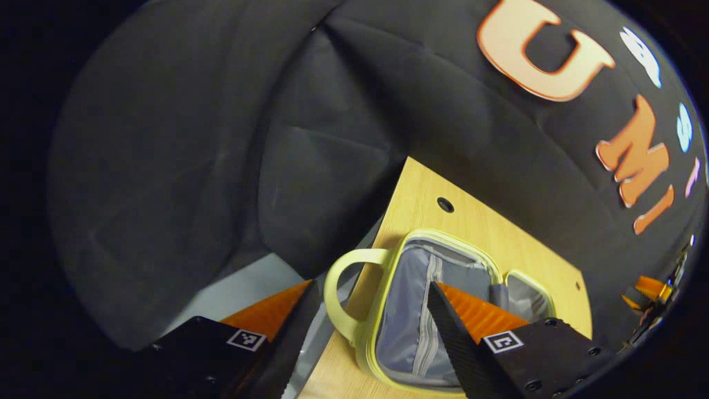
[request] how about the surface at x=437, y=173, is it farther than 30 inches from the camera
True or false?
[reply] false
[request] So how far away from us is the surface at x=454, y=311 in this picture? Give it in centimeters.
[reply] 9.4 centimeters
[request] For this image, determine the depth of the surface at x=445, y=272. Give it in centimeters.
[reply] 31.1 centimeters
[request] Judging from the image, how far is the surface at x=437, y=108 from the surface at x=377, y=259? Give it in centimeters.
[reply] 42.9 centimeters
